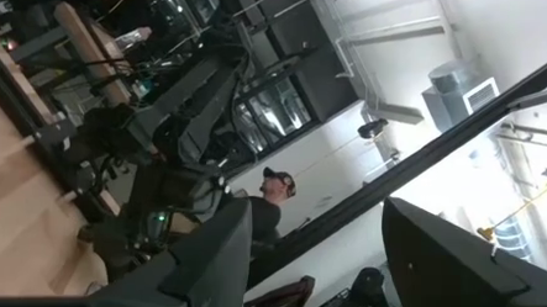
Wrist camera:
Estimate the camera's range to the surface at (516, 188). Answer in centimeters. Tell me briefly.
The range from the camera to the surface at (516, 188) is 321.2 centimeters.
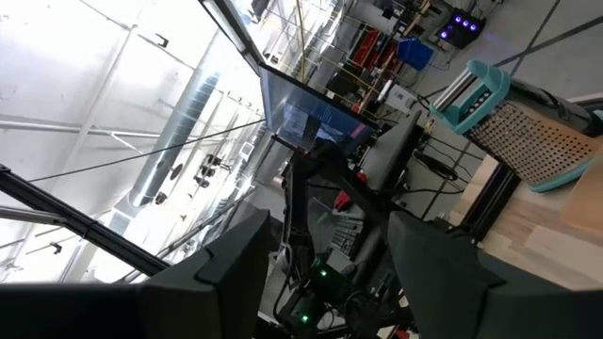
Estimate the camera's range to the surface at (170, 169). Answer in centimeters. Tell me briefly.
The range from the camera to the surface at (170, 169) is 371.1 centimeters.
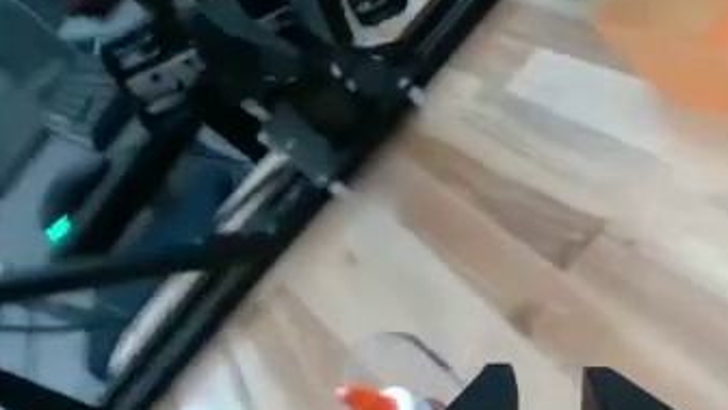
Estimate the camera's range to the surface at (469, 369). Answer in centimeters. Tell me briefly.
The range from the camera to the surface at (469, 369) is 40.9 centimeters.
